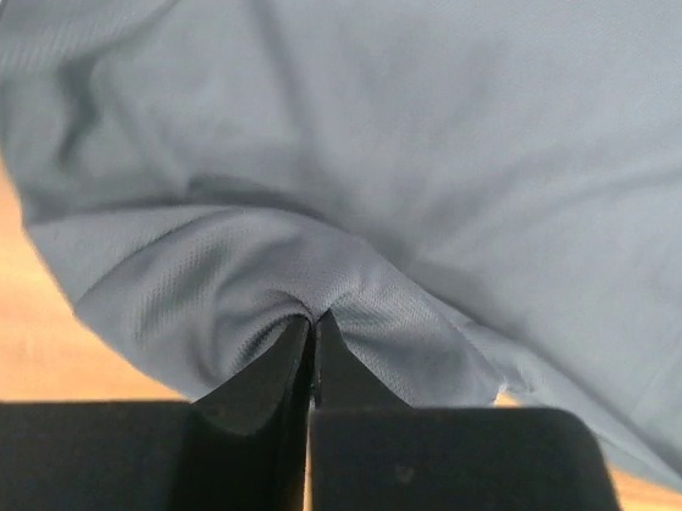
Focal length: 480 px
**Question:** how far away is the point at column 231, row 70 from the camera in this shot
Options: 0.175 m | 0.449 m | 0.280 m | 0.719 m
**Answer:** 0.175 m

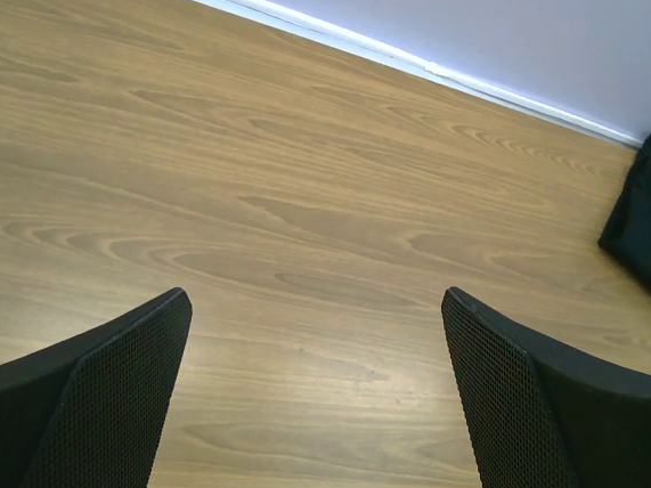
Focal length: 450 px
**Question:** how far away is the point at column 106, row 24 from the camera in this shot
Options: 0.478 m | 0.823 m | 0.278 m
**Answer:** 0.478 m

